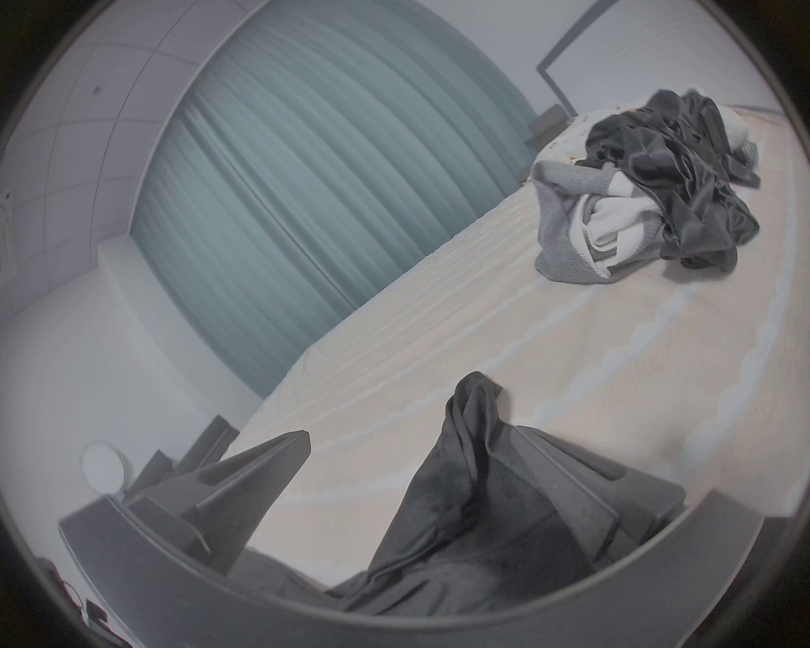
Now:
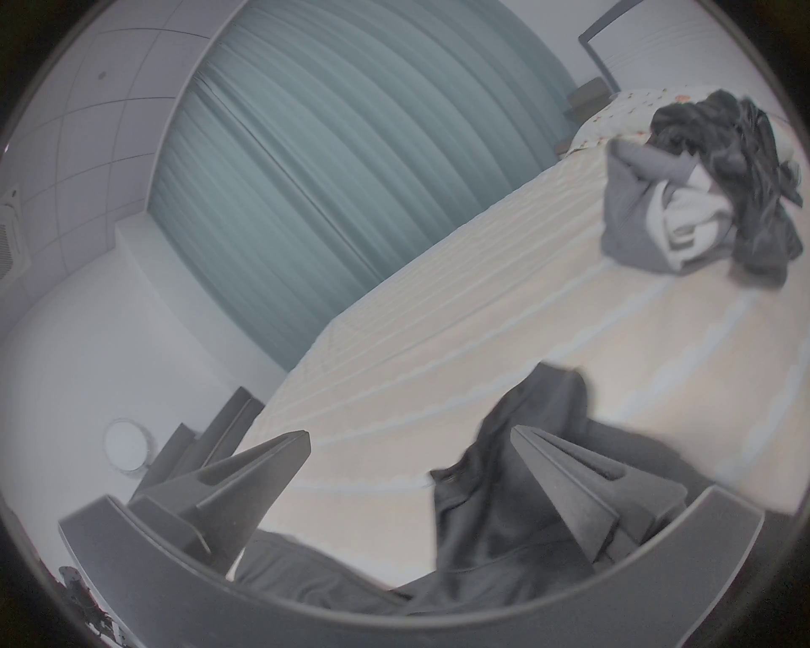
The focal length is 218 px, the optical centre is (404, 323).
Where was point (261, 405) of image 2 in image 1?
[237, 433]
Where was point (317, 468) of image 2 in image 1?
hidden
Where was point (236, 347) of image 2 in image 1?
[212, 376]
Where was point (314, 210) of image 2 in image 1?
[291, 241]
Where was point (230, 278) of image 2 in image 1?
[208, 305]
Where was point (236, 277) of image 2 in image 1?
[214, 305]
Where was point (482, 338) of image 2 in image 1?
[425, 358]
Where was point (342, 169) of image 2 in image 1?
[318, 202]
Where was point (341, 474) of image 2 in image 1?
[296, 489]
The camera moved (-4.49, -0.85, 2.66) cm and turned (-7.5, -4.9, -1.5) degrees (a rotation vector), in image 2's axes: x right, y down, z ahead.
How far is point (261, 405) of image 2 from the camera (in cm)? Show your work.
In image 1: (237, 433)
Lens distortion: too large to triangulate
Depth ≈ 186.6 cm
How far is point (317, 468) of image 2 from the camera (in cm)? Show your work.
In image 1: hidden, so can't triangulate
Depth ≈ 27.0 cm
